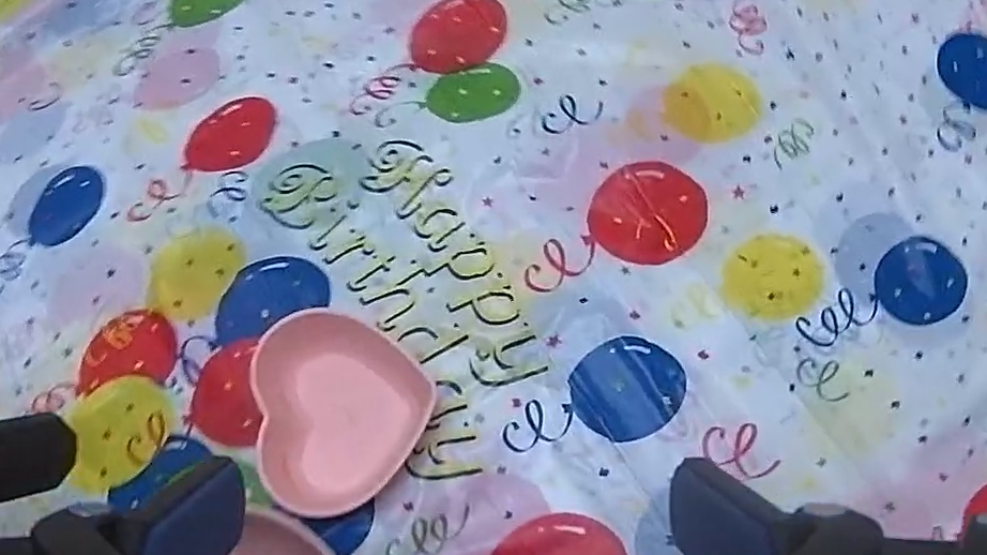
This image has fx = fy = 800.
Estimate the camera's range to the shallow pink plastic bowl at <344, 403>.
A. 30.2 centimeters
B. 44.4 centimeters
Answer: A. 30.2 centimeters
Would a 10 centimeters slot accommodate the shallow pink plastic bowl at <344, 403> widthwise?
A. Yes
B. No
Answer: A. Yes
